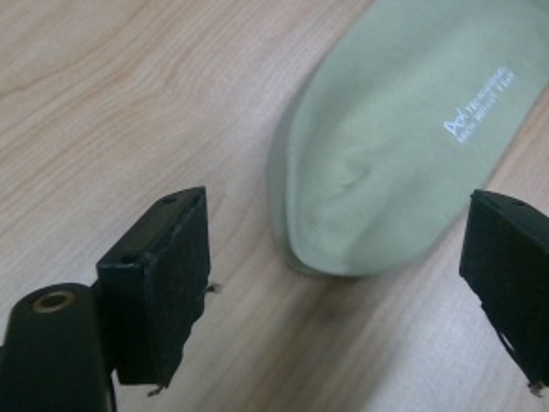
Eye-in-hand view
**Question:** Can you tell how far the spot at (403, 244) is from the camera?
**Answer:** 14.3 cm

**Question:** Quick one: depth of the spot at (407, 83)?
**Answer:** 16.4 cm

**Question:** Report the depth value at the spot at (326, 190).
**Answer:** 15.0 cm

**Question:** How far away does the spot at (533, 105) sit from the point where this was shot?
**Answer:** 16.0 cm

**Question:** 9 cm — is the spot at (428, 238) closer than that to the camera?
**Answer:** no

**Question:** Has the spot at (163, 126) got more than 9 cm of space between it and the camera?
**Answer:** yes

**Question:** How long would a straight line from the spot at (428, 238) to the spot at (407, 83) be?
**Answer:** 6.6 cm

